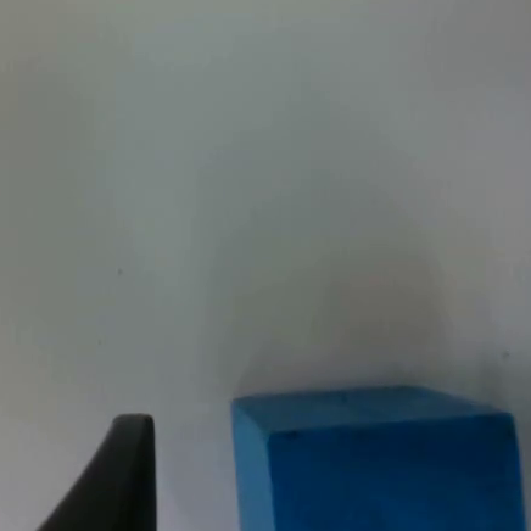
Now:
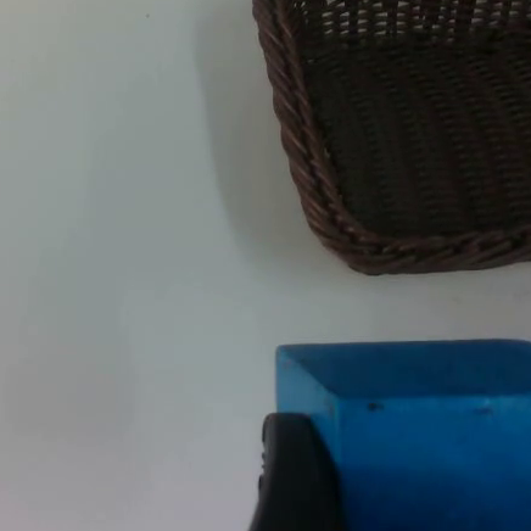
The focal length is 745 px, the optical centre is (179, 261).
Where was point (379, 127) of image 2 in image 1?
out of view
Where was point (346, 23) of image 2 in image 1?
out of view
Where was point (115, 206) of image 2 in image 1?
out of view
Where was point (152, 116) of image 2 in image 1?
out of view
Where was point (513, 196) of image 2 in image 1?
out of view
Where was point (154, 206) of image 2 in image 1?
out of view
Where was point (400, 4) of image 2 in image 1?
out of view
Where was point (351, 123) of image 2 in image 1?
out of view
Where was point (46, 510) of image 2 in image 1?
out of view
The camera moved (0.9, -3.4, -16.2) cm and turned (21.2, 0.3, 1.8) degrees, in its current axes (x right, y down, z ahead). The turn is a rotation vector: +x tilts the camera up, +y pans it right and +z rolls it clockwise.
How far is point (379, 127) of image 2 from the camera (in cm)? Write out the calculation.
Same point in image 1: out of view, so can't triangulate
Estimated depth ≈ 41.8 cm
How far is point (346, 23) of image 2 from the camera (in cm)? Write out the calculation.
Same point in image 1: out of view, so can't triangulate
Estimated depth ≈ 42.8 cm
